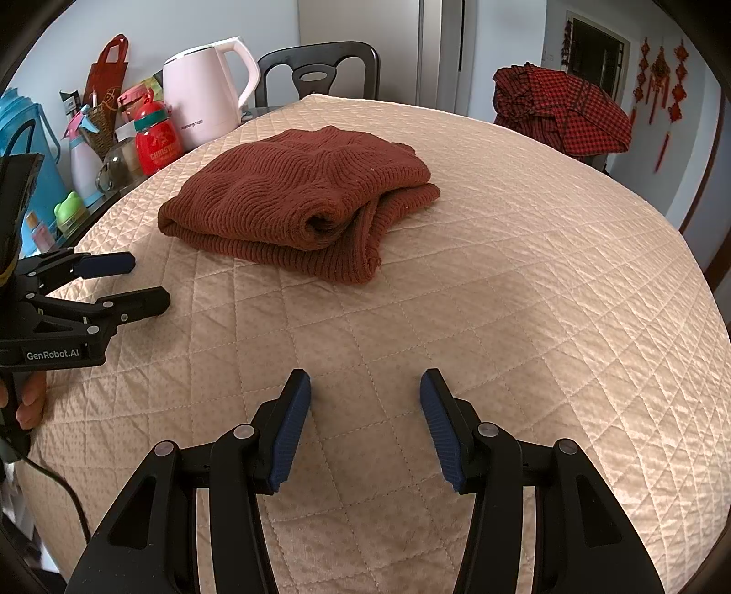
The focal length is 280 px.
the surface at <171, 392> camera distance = 11.7cm
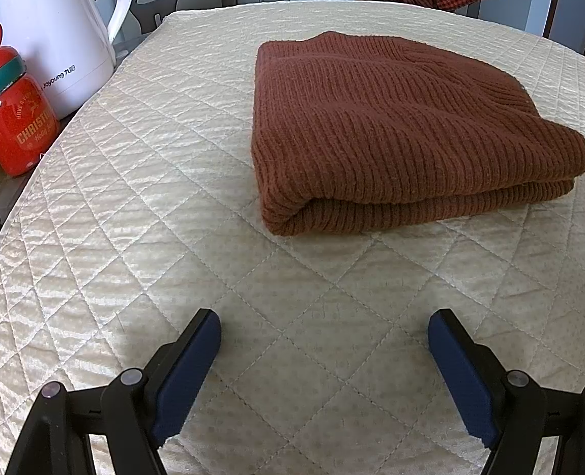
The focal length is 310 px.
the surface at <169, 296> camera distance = 13.2cm
